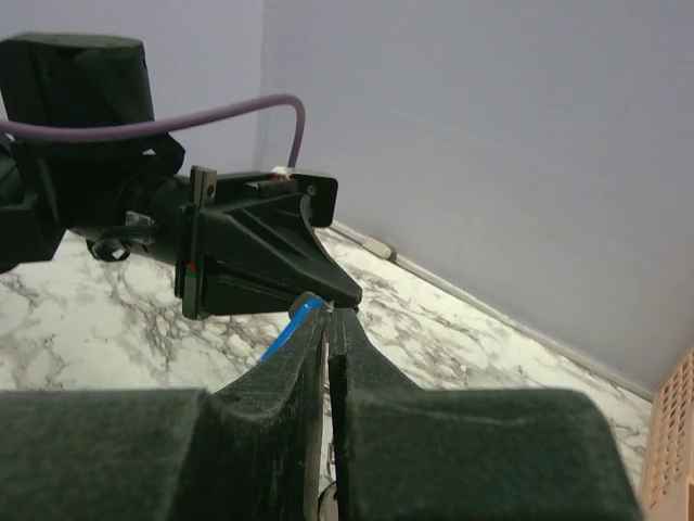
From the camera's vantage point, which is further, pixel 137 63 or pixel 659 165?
pixel 659 165

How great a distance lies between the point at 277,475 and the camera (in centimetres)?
6.1

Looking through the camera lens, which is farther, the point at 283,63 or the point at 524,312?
the point at 283,63

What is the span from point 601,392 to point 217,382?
477 millimetres

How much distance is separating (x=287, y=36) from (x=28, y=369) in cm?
68.5

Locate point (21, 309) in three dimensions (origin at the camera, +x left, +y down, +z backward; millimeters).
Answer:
(380, 55, -489)

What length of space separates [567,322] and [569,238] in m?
0.13

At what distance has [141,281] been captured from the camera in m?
0.58

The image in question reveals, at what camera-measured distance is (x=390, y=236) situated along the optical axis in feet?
2.58

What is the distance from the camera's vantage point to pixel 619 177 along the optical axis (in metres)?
0.53

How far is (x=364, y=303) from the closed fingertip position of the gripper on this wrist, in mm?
481

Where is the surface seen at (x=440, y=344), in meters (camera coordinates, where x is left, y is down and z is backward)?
(-0.123, 0.110, -0.574)

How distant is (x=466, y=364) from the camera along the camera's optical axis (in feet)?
1.80

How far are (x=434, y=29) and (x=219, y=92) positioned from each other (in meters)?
0.42

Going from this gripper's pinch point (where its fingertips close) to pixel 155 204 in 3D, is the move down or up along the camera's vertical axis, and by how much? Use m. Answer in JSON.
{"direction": "up", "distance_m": 0.051}

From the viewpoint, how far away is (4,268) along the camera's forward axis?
0.810 ft

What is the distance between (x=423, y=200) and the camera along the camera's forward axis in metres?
0.72

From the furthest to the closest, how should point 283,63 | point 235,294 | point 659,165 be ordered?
point 283,63, point 659,165, point 235,294

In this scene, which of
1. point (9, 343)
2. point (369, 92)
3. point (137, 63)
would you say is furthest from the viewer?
point (369, 92)

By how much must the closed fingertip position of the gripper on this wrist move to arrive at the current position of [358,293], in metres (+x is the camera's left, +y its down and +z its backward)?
(-0.011, -0.004, -0.048)

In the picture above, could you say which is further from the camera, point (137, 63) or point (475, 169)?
point (475, 169)

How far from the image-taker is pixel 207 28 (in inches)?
29.28

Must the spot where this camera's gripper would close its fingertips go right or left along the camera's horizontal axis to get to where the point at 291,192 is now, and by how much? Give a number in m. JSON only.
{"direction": "left", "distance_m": 0.032}

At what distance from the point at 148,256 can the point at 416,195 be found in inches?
21.06

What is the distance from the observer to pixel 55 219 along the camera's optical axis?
255mm

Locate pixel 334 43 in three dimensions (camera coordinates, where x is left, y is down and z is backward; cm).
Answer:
(2.5, -38.1, -74.1)

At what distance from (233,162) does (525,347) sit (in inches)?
26.75
